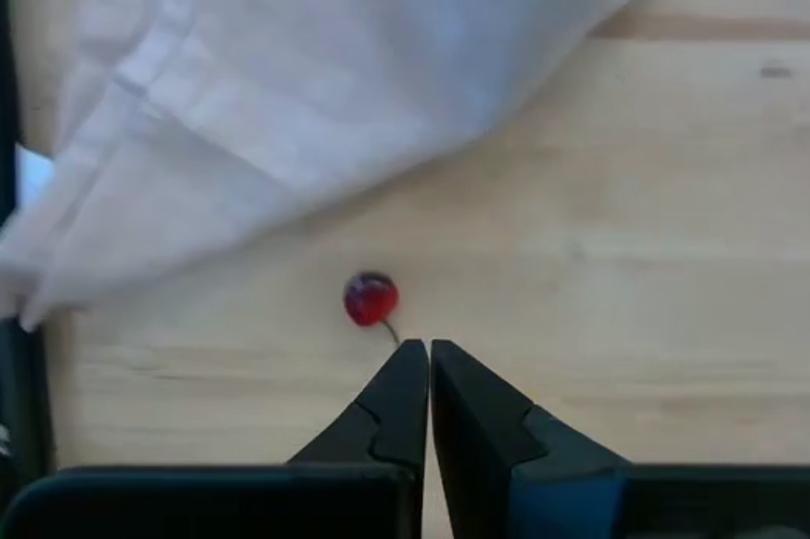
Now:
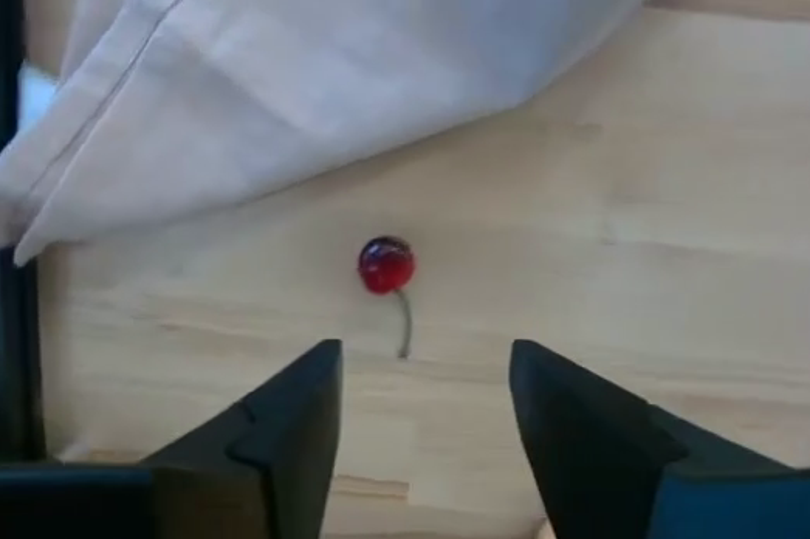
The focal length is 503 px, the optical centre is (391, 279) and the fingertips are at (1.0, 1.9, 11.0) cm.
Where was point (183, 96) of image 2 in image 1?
[168, 160]
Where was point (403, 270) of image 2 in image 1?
[386, 301]
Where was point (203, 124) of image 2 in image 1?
[189, 184]
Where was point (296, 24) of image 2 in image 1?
[266, 85]
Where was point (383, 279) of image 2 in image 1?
[368, 311]
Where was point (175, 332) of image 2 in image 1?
[176, 380]
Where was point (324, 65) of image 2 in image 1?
[295, 120]
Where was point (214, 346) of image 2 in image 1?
[215, 390]
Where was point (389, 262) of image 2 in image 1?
[372, 295]
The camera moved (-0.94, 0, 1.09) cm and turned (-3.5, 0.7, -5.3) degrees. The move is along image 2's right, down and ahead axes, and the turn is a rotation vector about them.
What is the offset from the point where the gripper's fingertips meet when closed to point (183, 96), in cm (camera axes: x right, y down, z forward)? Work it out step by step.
Match in image 1: (168, 160)
Lens distortion: small
With the camera's turn undone = (168, 160) rotated by (3.5, -0.7, 5.3) degrees = (170, 105)
Disparity in x = 170 - 183 = -13 px
Pixels from centre = 170 - 391 = -221 px
Depth = (focal length × move right - pixels from centre × move ahead) / disparity = (503 × (-0.94) - (-221) × 1.09) / (-13) = (-472.82 - (-240.89)) / (-13) = -231.93 / (-13) = 17.8 cm
Right of the camera = (x - centre x) × depth / focal length = (183 - 391) × 17.8 / 503 = -7.4 cm
Down from the camera = (y - centre y) × depth / focal length = (96 - 279) × 17.8 / 503 = -6.5 cm
Offset = (right, down, depth) - fingertips = (-7.4, -6.5, 17.8) - (1.0, 1.9, 11.0) = (-8.4, -8.4, 6.8) cm
If I closed now, would that point be between the fingertips? no
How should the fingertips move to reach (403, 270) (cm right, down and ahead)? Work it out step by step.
Match in image 1: (386, 301)
Lens distortion: small
With the camera's turn undone = (386, 301) rotated by (3.5, -0.7, 5.3) degrees = (379, 269)
Disparity in x = 379 - 403 = -24 px
Pixels from centre = 379 - 391 = -12 px
Depth = (focal length × move right - pixels from centre × move ahead) / disparity = (503 × (-0.94) - (-12) × 1.09) / (-24) = (-472.82 - (-13.08)) / (-24) = -459.74 / (-24) = 19.2 cm
Right of the camera = (x - centre x) × depth / focal length = (403 - 391) × 19.2 / 503 = 0.5 cm
Down from the camera = (y - centre y) × depth / focal length = (270 - 279) × 19.2 / 503 = -0.3 cm
Offset = (right, down, depth) - fingertips = (0.5, -0.3, 19.2) - (1.0, 1.9, 11.0) = (-0.5, -2.2, 8.2) cm
If I closed now, would that point be between the fingertips? no
